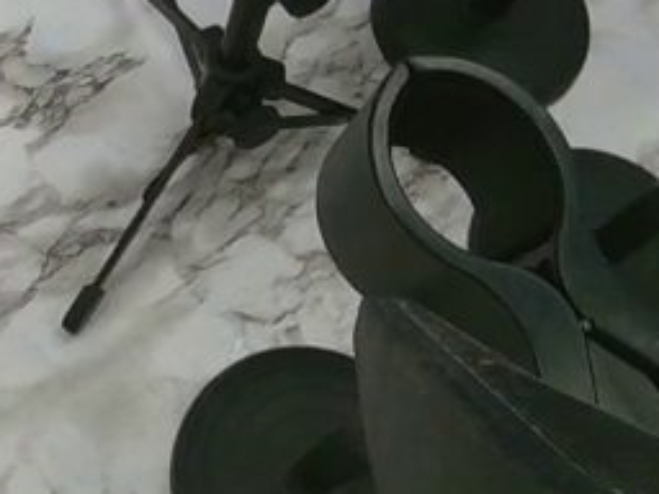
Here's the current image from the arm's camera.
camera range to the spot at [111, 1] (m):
0.48
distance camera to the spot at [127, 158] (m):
0.45
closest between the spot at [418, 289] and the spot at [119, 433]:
spot at [418, 289]
